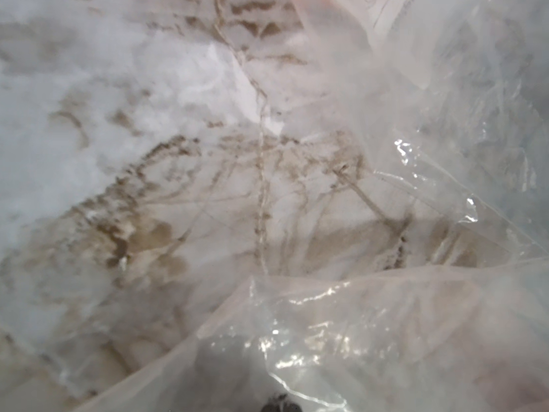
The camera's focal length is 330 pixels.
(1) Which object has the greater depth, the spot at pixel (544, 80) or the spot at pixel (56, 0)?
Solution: The spot at pixel (544, 80)
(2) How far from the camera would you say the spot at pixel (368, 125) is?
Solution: 12.1 centimeters
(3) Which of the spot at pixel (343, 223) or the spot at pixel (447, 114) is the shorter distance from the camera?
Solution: The spot at pixel (343, 223)
